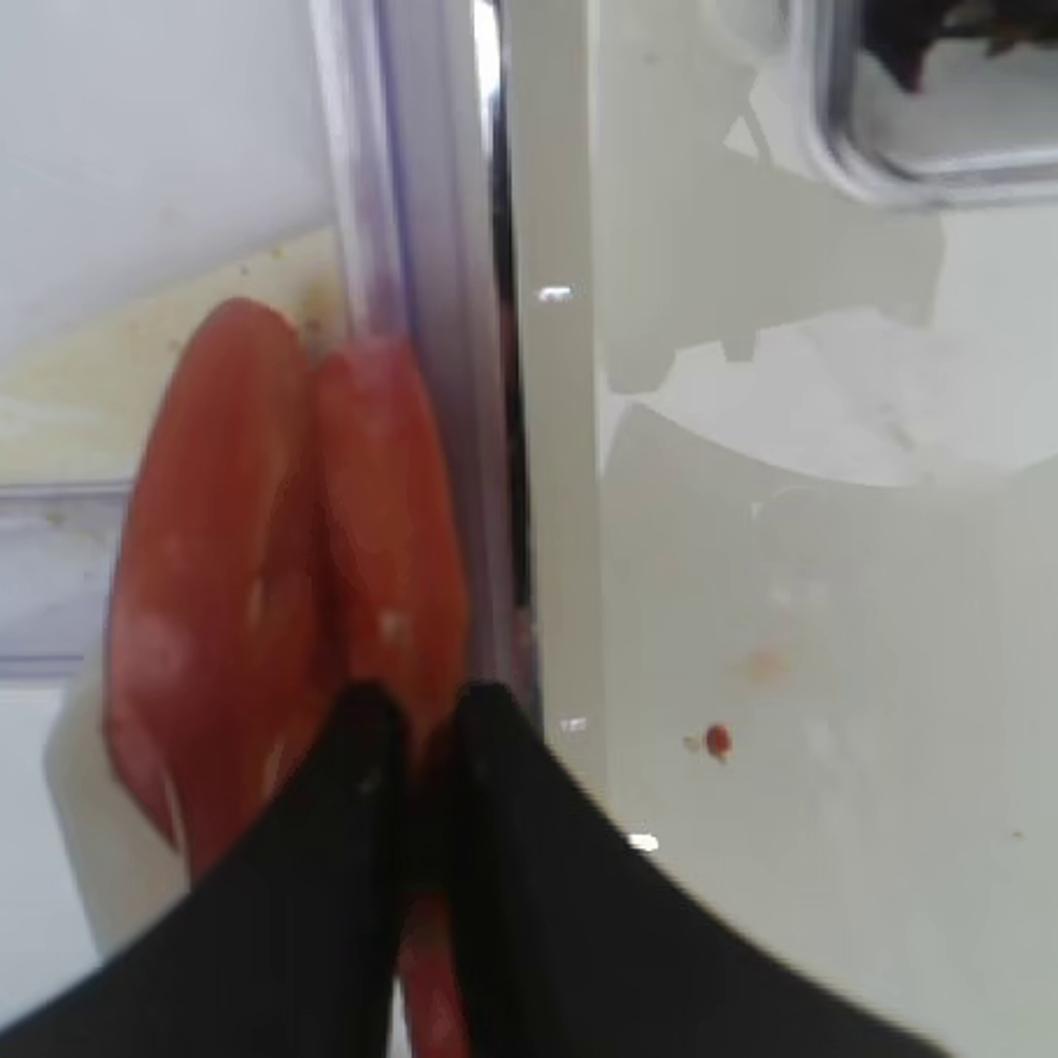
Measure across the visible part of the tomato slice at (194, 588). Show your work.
Actual size: about 2.3 cm
Edge pixels: (114, 586), (323, 592)
Size in the image = sqrt((323 - 114)^2 + (592 - 586)^2) = 209 px
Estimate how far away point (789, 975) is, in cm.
6.7
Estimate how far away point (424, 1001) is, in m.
0.125
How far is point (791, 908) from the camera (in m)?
0.190
